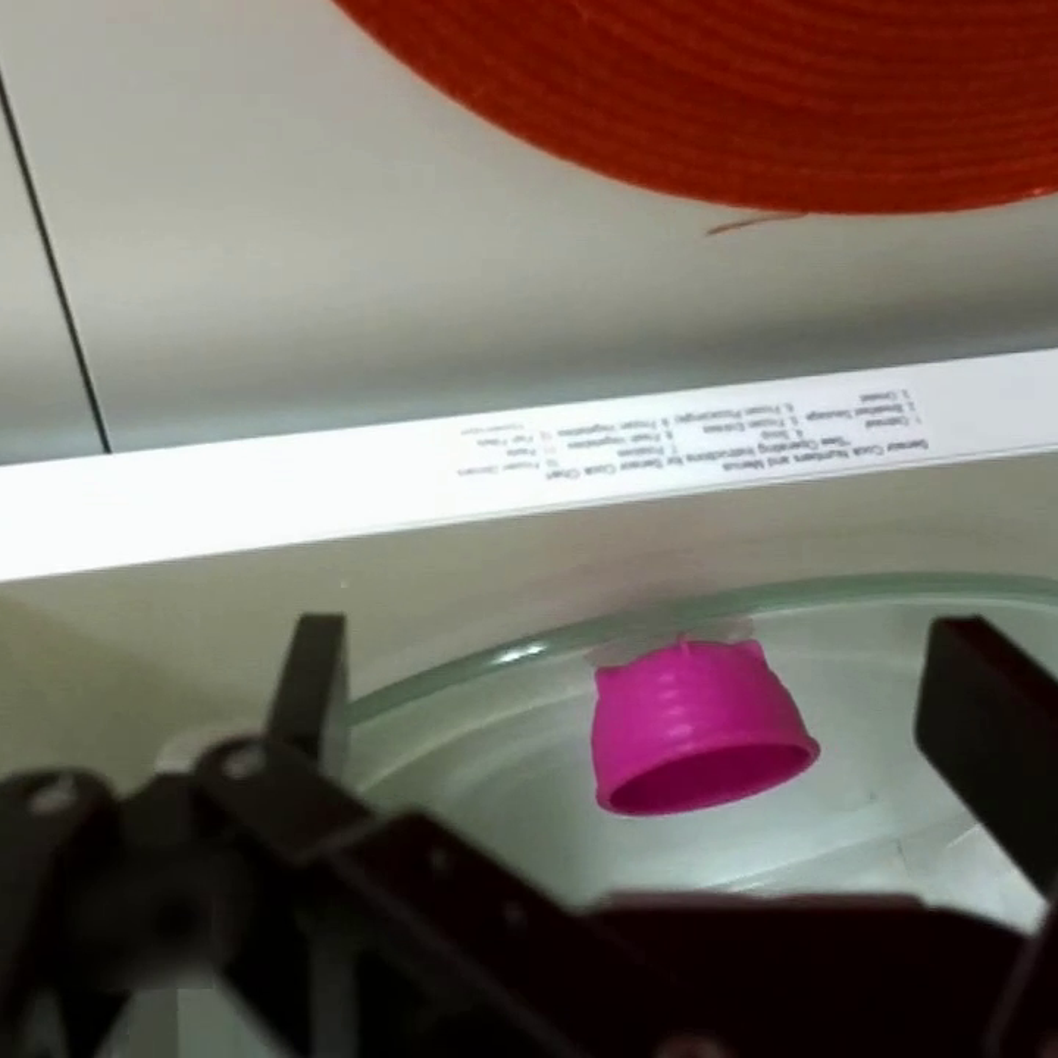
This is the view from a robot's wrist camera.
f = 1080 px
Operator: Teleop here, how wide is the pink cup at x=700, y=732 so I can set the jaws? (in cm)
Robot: 5.3
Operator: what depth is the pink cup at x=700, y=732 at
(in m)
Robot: 0.267
